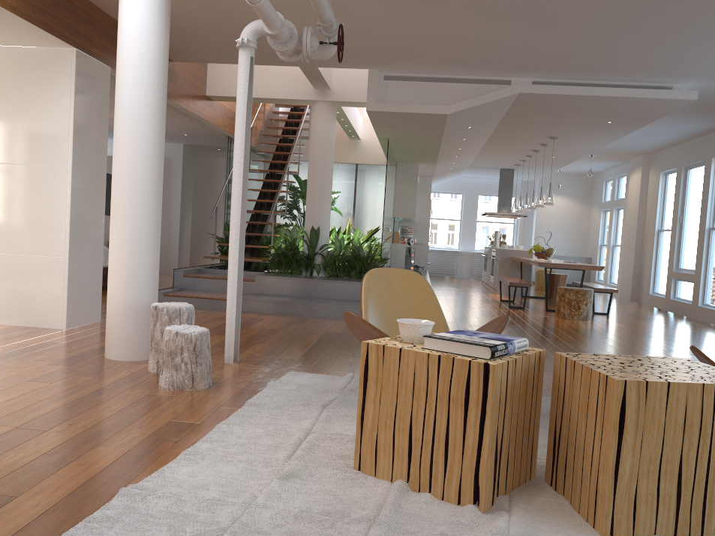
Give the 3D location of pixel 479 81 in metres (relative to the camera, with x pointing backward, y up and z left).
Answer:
(-7.25, 2.02, -1.32)

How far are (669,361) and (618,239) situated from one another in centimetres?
1247

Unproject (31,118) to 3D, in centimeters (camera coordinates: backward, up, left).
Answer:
(-540, 121, 264)

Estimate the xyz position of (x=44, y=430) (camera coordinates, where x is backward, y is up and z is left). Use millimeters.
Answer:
(-2855, -700, 1349)

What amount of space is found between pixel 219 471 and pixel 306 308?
4789 mm

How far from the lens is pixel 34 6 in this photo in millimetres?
4744

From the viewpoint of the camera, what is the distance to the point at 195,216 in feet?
43.3

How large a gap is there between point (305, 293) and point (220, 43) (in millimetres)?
2926

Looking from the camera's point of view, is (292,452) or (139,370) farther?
(139,370)

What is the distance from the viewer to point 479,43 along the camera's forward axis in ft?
19.7

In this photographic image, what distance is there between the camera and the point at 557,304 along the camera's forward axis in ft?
29.0

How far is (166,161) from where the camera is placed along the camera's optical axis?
1191 centimetres

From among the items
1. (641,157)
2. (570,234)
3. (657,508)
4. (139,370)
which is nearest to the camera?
(657,508)

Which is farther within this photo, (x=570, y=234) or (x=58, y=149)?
(x=570, y=234)

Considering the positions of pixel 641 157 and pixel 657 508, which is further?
pixel 641 157

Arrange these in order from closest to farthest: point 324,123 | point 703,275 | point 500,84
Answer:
1. point 500,84
2. point 324,123
3. point 703,275

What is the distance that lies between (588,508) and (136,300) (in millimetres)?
3147

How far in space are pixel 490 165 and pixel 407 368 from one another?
1194cm

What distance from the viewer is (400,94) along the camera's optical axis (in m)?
7.30

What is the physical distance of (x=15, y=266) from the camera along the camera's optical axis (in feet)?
17.9

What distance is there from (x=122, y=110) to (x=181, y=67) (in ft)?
11.6

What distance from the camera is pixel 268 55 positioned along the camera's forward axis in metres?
6.86

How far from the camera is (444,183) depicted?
16972 millimetres
